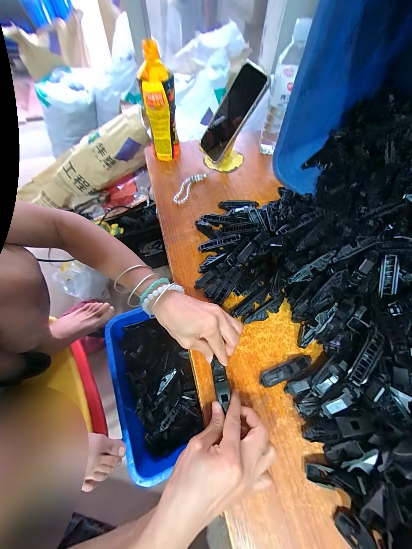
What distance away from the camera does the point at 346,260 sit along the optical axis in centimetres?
31.0

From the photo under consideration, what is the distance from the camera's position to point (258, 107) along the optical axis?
0.638 m

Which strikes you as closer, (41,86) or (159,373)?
(159,373)

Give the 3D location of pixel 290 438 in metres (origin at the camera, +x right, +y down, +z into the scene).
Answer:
(0.106, 0.206, 0.255)

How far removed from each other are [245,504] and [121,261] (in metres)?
0.325

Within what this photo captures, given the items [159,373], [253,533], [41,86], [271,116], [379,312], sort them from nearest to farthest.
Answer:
1. [253,533]
2. [379,312]
3. [271,116]
4. [159,373]
5. [41,86]

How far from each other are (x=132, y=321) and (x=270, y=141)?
65.1 centimetres

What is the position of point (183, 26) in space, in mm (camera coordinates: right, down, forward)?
(-166, -1791, 1466)

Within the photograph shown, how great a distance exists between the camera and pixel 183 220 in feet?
1.367

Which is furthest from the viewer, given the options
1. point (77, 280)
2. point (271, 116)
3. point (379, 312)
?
point (77, 280)

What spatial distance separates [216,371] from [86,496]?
30.67 inches

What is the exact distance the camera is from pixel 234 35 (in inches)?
39.67

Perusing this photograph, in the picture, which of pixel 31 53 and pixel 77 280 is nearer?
pixel 77 280

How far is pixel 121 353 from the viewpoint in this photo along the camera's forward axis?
62.1 cm

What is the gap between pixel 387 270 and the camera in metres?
0.304

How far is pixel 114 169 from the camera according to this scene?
70.8 cm

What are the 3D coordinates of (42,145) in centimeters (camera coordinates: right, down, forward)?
(-126.5, -100.5, 157.4)

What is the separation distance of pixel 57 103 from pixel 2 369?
119.5 cm

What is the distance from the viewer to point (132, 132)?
62.8cm

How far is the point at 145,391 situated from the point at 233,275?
473 mm

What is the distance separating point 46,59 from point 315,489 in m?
1.828

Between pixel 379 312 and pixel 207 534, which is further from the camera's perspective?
pixel 207 534

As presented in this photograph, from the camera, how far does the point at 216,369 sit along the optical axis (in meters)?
0.282
